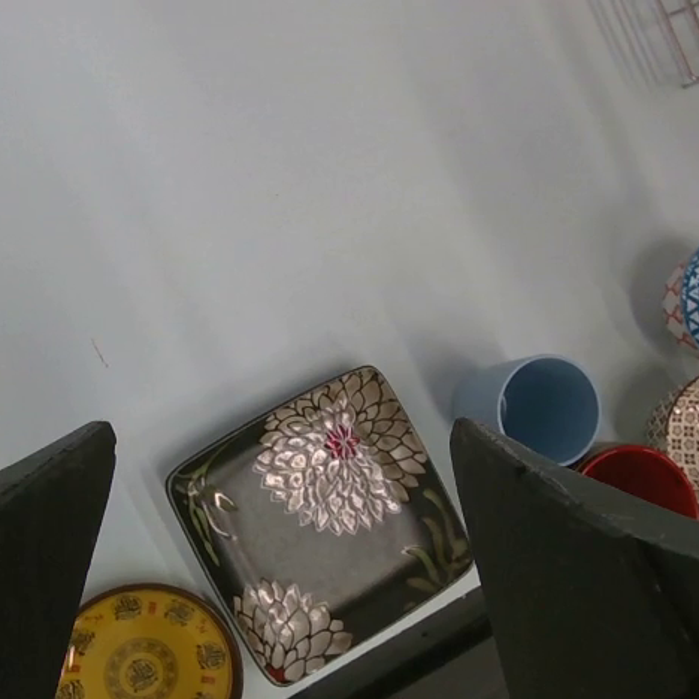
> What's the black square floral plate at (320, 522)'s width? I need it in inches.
7.6 inches
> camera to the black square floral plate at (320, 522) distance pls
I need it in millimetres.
466 millimetres
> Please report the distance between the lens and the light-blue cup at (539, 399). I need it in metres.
0.443 metres
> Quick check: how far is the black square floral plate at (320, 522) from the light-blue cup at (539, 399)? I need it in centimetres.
19.5 centimetres
